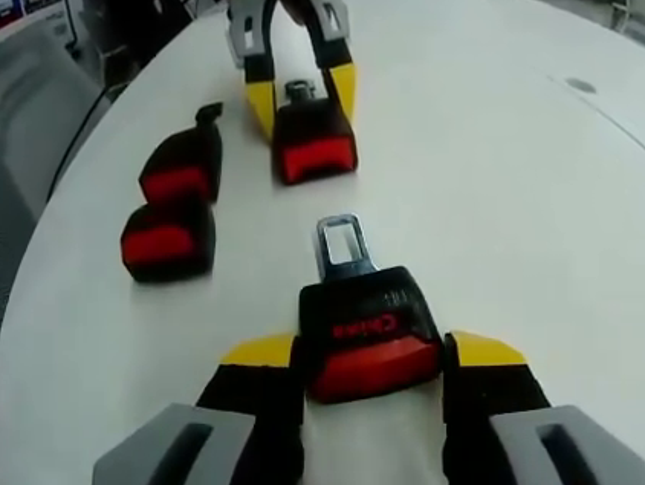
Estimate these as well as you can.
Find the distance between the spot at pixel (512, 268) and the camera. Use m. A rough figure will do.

0.14

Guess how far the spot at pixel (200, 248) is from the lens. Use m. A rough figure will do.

0.15

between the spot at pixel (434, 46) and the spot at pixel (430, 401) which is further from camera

spot at pixel (434, 46)

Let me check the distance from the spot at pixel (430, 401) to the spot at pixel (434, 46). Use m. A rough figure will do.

0.42

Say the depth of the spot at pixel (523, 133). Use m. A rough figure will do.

0.21

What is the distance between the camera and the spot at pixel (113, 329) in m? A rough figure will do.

0.15

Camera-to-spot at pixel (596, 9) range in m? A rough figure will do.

2.40

